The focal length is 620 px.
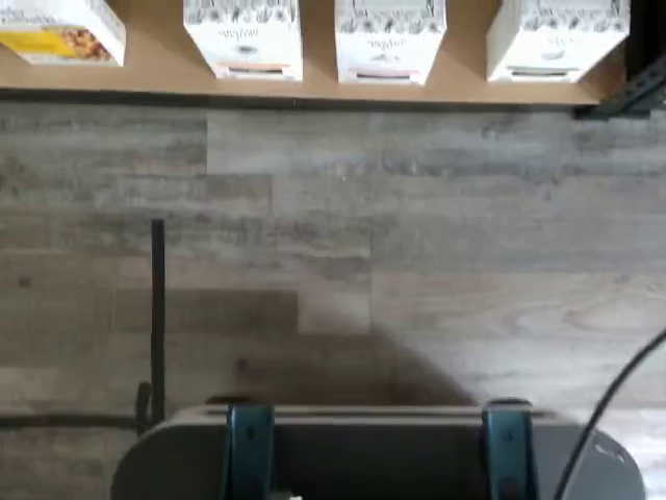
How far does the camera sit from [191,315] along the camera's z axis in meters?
0.937

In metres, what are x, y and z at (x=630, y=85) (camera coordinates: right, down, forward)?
(0.364, -0.221, 0.799)

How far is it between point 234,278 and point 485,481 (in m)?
0.493

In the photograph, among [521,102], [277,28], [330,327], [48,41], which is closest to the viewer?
[277,28]

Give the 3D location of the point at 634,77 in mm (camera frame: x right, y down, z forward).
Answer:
(361, -227, 782)

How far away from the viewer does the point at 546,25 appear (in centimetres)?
68.6

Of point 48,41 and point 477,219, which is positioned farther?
point 477,219

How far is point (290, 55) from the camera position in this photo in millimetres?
780

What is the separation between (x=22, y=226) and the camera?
947mm

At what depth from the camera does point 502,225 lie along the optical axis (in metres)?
0.934

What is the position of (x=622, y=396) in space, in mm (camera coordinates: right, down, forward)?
(411, 197, 924)

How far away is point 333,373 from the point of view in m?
0.928

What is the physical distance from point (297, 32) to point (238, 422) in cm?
45.0

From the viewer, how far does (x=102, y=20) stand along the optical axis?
30.91 inches

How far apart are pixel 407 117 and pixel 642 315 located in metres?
0.453

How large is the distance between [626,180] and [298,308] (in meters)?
0.523

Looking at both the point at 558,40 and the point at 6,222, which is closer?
the point at 558,40

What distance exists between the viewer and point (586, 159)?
93.8cm

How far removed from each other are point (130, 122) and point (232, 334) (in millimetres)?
354

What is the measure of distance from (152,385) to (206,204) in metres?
0.281

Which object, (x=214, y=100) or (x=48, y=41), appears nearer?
(x=48, y=41)

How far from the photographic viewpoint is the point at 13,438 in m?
0.937

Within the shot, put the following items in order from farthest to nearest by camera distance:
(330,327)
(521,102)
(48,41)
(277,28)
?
(330,327)
(521,102)
(48,41)
(277,28)
